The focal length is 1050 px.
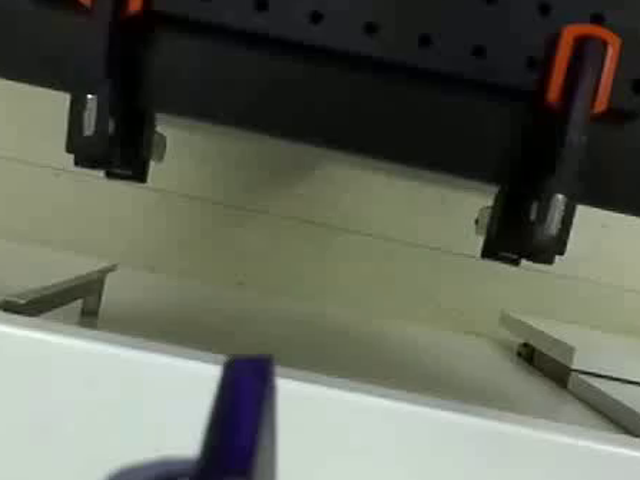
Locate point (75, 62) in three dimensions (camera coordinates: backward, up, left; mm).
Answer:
(-497, 82, 114)

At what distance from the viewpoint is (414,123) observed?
504 mm

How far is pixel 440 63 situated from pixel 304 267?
954 mm

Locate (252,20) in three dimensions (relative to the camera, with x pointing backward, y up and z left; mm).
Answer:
(-482, 99, 30)

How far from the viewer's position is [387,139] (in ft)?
1.655

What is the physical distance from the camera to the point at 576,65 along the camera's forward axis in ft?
1.584

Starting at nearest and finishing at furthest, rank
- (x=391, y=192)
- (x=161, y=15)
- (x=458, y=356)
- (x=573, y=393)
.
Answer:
(x=161, y=15) → (x=573, y=393) → (x=458, y=356) → (x=391, y=192)

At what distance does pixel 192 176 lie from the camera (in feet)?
4.674

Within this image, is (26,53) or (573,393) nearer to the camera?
(26,53)

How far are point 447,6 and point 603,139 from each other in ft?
0.347

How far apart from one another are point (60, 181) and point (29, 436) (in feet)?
3.200

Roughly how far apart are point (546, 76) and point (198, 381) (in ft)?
0.710

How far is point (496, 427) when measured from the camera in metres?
0.504

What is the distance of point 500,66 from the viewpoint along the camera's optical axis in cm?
48.8

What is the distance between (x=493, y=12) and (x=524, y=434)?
0.662 feet

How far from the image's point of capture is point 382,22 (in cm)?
48.6

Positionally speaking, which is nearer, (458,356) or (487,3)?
(487,3)

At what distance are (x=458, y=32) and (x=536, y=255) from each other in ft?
0.399

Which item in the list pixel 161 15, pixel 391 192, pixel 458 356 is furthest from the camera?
pixel 391 192

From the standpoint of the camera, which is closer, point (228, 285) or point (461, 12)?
point (461, 12)

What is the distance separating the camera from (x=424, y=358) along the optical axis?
39.37 inches

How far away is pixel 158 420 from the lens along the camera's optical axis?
1.610ft

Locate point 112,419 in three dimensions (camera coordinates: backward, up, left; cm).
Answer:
(-48.9, -8.3, 9.6)
